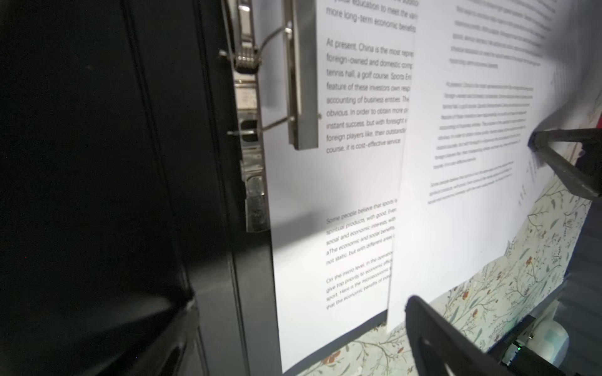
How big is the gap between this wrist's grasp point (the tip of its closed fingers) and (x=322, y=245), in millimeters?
36

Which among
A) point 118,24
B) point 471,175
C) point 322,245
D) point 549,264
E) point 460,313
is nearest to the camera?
point 118,24

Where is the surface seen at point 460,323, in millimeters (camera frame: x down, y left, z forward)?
(155, -194, 257)

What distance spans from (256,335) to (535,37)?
28.9 centimetres

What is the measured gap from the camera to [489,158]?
183 mm

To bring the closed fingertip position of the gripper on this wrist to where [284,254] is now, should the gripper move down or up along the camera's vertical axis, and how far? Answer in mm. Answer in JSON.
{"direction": "up", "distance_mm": 18}

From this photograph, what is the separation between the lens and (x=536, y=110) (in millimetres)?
203

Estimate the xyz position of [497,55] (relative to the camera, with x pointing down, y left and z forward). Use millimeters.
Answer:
(-89, -142, 152)

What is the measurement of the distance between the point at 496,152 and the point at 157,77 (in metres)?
0.249

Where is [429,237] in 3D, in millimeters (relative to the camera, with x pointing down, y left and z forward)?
(38, -104, 171)

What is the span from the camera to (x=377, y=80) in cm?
10.9

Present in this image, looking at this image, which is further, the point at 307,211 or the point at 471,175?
the point at 471,175

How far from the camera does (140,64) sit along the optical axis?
6.7 centimetres

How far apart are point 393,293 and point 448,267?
0.073m

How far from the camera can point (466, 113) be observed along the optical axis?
152 mm

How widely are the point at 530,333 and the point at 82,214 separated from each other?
26.08 inches

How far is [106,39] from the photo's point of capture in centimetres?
6.2

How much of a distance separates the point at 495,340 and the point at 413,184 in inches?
15.56

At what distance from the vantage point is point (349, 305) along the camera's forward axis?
14.5cm

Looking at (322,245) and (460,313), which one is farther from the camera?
(460,313)

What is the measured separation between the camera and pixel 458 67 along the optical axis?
136mm

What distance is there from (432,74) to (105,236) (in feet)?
0.577

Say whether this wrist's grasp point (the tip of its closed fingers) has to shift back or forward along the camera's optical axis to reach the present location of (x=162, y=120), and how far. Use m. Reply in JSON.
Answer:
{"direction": "back", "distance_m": 0.021}

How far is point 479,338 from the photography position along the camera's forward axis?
0.304 m

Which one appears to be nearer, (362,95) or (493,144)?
(362,95)

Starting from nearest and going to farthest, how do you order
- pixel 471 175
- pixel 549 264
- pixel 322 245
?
pixel 322 245 → pixel 471 175 → pixel 549 264

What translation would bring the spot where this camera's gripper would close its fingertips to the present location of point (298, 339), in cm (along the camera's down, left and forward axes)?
(3.7, 0.1, 3.7)
